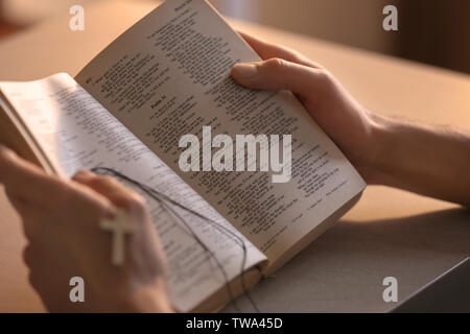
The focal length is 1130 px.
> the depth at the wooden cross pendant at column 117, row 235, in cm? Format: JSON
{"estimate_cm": 83.2}
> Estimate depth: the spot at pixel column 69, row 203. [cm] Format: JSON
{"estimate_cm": 84.3}
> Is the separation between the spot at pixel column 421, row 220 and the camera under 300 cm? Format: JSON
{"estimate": true}
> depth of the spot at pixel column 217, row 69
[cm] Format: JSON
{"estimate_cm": 102.5}
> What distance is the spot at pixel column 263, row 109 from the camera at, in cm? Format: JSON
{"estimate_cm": 101.9}
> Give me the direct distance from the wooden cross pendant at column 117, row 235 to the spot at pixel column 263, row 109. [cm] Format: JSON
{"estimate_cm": 24.1}
